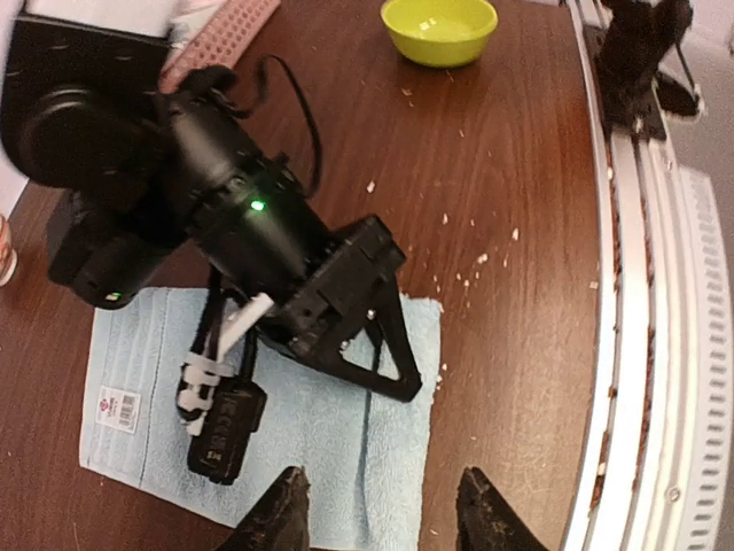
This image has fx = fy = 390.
Give me the range from the camera to the metal rail located at (642, 344). Measure in millimetres. Answer in a sentence. From where the picture was taken, the metal rail located at (642, 344) is about 227 mm away.
how far between the bowl located at (439, 25) and the plain light-blue towel located at (298, 431)
Measure in millimetres. Answer in a sentence. The segment joining the bowl located at (439, 25) and the plain light-blue towel located at (298, 431) has a length of 421 mm.
How far away does the bowl located at (439, 25) sit from the point where this was shot? Measure in millimetres. Answer in a sentence. The bowl located at (439, 25) has a depth from the camera of 360 mm.
how far is it the spot at (67, 280) to the spot at (151, 377)
Measure in millimetres. Answer in a sentence. The estimated distance from the spot at (151, 377) to the spot at (67, 280) is 120 mm.
